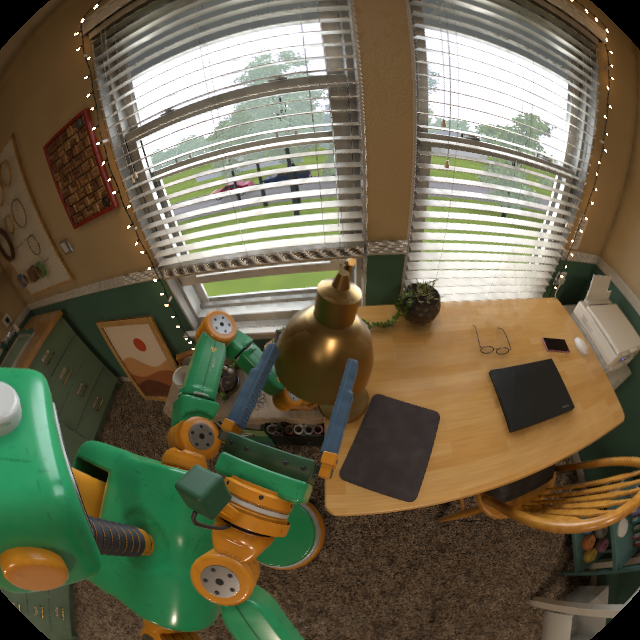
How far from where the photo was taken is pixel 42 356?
88.2 cm

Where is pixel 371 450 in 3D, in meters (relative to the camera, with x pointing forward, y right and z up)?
(0.583, 0.133, -0.337)

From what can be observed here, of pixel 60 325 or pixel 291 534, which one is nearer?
pixel 291 534

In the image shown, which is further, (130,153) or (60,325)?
(60,325)

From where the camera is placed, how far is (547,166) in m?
0.555

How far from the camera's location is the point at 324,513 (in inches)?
40.21

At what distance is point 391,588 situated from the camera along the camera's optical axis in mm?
682

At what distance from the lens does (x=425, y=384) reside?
0.703 metres

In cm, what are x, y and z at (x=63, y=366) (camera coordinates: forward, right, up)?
(105.4, -173.8, -31.5)

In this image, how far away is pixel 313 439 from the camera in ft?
3.942

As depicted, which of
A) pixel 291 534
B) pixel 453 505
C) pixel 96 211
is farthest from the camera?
pixel 453 505

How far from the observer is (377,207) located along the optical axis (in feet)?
2.539

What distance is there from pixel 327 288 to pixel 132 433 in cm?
193.9

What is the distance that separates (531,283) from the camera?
3.107 feet

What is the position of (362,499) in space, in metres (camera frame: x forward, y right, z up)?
(0.496, 0.102, -0.433)

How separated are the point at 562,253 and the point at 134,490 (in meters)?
1.672

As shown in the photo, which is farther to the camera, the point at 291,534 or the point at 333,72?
the point at 291,534

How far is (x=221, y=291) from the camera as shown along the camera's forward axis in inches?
430.85

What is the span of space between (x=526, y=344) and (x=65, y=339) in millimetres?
2566

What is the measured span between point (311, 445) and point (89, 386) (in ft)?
5.502

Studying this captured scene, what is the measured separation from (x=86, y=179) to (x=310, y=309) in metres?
1.074

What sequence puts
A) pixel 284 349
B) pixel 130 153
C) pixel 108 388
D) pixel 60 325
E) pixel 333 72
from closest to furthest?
pixel 284 349, pixel 333 72, pixel 130 153, pixel 60 325, pixel 108 388

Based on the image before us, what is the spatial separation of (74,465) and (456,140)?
1292 mm
